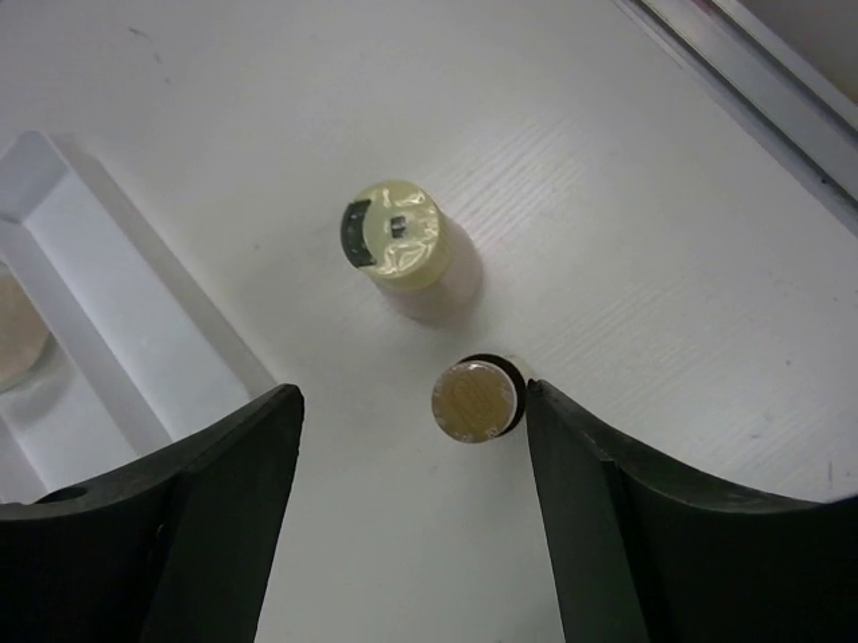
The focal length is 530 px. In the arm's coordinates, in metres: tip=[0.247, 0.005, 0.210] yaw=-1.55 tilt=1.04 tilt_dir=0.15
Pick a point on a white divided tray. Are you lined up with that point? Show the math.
White divided tray: at (144, 367)
Where the gripper would land, going straight down: (440, 396)
Error right in the picture ≈ -0.244 m
Error up in the picture ≈ 0.025 m
Picture right, in the arm's axes = (cos(yaw), sin(yaw)) = (cos(-1.55), sin(-1.55)) = (0.021, -1.000)
Picture up, in the arm's axes = (-sin(yaw), cos(yaw)) = (1.000, 0.021)
Move = error right × picture right + error up × picture up = -0.244 × (0.021, -1.000) + 0.025 × (1.000, 0.021) = (0.020, 0.245) m
Target = tip + move = (0.247, 0.005) + (0.020, 0.245) = (0.267, 0.250) m
Distance to move = √(0.020² + 0.245²) = 0.246 m
Lined up (within 0.02 m)? 0.246 ≥ 0.02, so no
